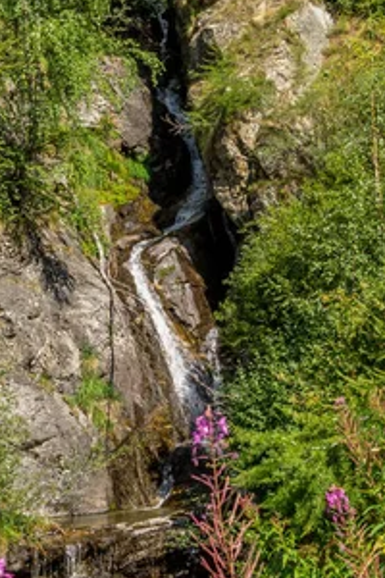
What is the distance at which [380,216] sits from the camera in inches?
429

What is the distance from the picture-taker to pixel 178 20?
73.4 ft

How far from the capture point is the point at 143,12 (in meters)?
25.8

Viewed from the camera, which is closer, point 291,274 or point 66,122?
point 291,274

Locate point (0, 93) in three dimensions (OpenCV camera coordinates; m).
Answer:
(-3.78, -3.85, 15.52)

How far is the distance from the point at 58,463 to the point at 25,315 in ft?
9.14

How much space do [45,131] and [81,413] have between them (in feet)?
17.9

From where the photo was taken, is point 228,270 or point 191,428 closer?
point 191,428

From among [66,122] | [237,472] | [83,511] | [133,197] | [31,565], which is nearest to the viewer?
[237,472]

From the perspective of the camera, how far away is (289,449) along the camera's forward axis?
7.76m

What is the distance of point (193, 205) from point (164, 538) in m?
10.3

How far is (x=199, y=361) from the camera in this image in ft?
52.2

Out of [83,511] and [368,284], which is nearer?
[368,284]

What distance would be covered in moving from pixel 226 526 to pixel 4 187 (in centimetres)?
1306

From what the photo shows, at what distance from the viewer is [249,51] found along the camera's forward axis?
18.3 m

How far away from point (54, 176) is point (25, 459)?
5835 mm

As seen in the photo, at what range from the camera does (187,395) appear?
15380 millimetres

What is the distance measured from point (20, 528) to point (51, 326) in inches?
164

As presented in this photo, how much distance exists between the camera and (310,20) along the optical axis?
61.2 ft

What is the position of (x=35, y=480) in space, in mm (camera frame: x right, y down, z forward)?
(-2593, 3168, 12871)

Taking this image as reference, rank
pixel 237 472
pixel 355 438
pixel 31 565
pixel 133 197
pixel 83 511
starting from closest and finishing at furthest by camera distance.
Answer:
pixel 355 438 → pixel 237 472 → pixel 31 565 → pixel 83 511 → pixel 133 197

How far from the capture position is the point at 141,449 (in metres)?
14.5

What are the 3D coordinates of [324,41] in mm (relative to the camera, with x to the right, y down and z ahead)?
(2931, -5544, 18344)
